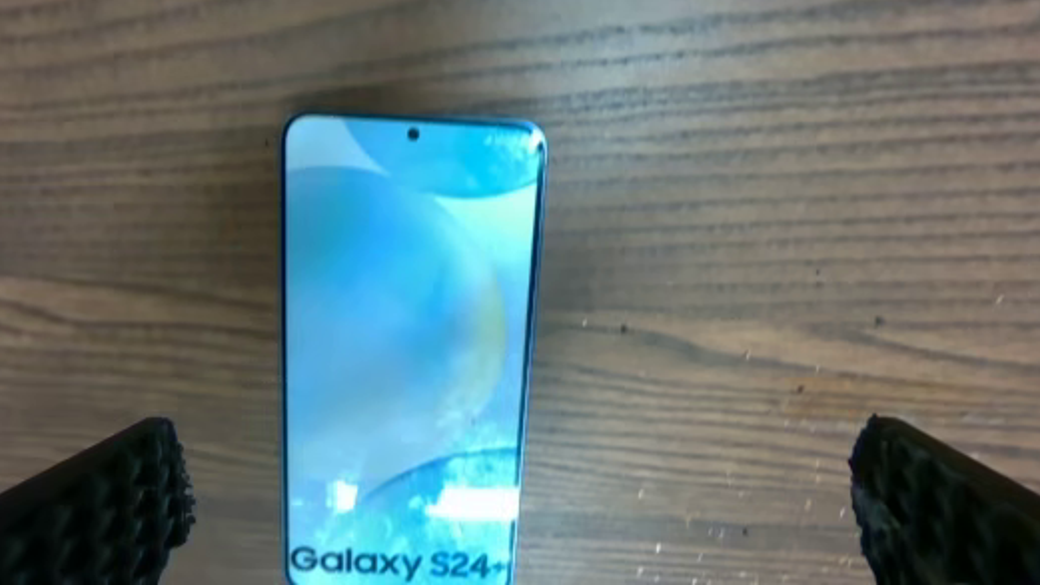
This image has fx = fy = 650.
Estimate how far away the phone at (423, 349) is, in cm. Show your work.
Real span ≈ 7.6 cm
Edges: (282, 349), (531, 349)
Apparent span = 531 - 282 = 249 px
Depth = focal length × real span / apparent span = 650 × 7.6 / 249 = 19.8 cm
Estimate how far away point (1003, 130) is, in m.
0.199
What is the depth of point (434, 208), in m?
0.188
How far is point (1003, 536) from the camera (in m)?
0.063
